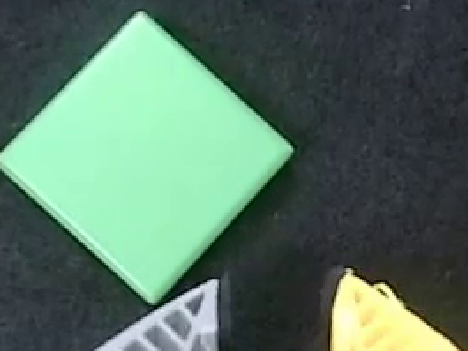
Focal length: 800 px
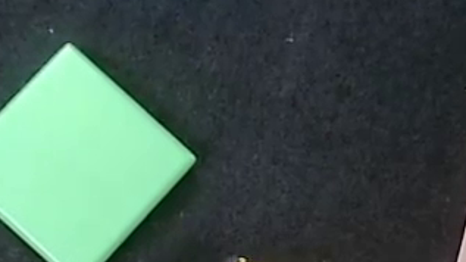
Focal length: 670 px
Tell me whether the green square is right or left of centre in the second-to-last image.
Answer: Left.
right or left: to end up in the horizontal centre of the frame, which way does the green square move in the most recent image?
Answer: Right.
